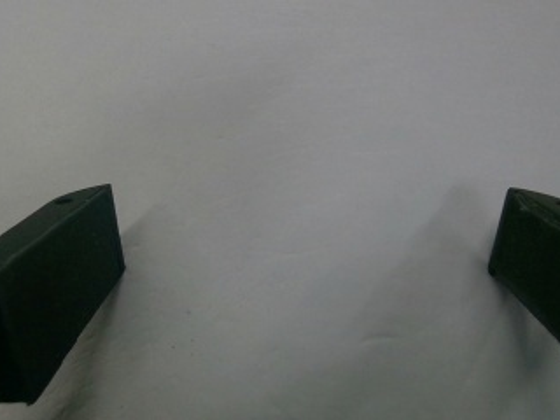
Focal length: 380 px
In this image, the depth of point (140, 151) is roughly 11.1cm.
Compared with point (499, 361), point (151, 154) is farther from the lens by 2.1cm.
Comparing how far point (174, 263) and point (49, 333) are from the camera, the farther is point (174, 263).
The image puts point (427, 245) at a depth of 10.2cm.
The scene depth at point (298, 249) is 10.0cm.
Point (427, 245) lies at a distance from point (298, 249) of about 3.5cm.
